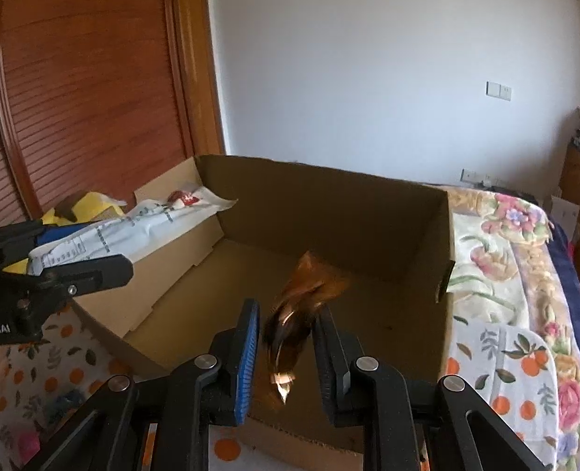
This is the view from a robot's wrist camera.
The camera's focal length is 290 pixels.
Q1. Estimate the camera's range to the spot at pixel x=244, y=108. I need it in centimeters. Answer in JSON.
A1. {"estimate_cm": 201.0}

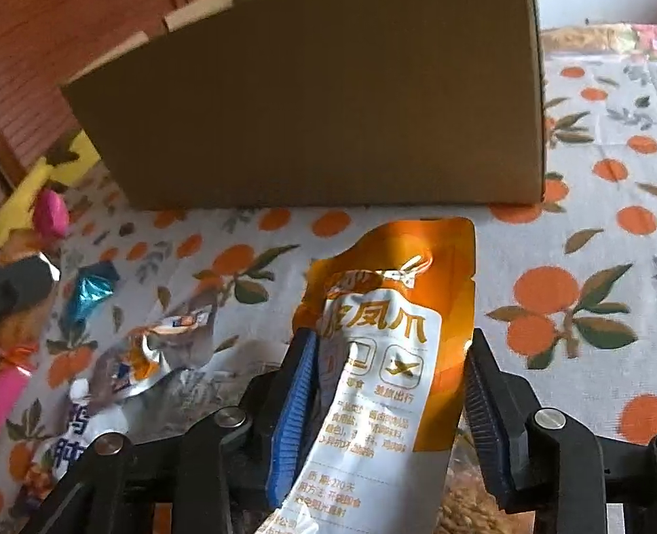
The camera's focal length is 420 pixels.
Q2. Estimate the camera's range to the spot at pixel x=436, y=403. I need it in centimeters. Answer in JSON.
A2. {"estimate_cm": 9.3}

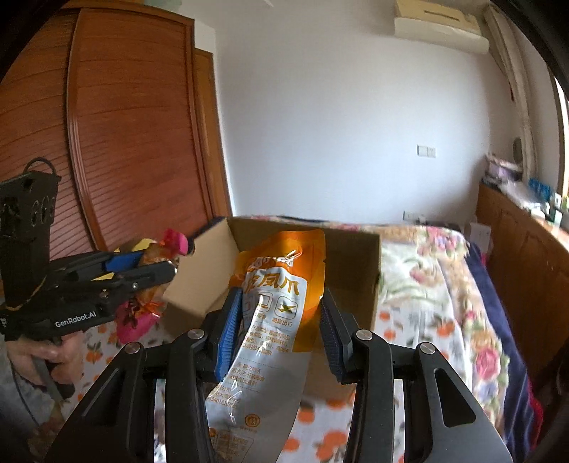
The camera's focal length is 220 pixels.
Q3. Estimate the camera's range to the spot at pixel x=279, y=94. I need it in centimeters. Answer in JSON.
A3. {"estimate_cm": 169.3}

